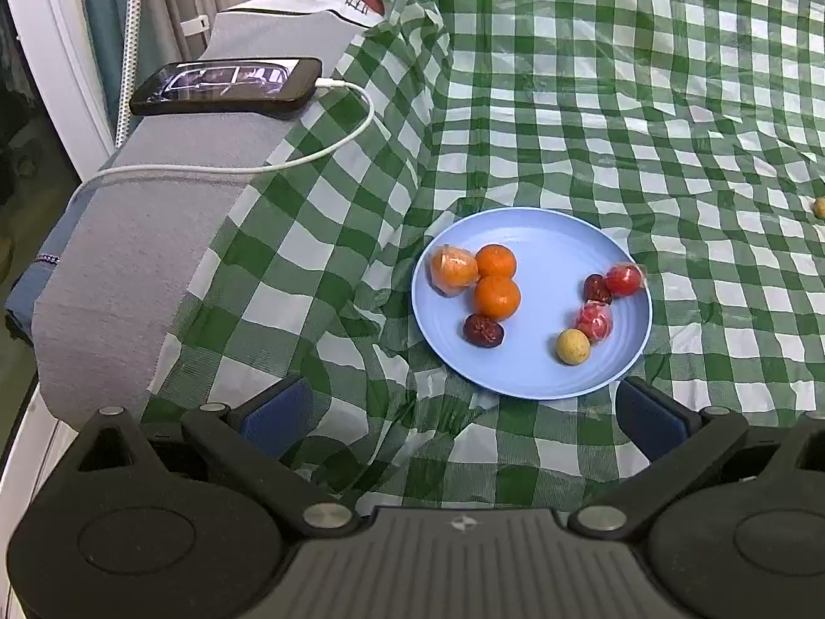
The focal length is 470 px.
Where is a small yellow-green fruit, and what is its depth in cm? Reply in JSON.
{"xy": [822, 208], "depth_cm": 48.7}
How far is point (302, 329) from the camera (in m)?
0.24
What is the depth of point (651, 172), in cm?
53.3
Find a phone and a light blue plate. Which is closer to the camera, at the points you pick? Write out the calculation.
Phone: pixel (227, 86), depth ~ 32.0 cm
Light blue plate: pixel (544, 236), depth ~ 44.3 cm
Comparison: 32.0 < 44.3
Answer: phone
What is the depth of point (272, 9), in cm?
42.8
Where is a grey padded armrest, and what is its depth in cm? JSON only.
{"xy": [136, 249], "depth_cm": 22.0}
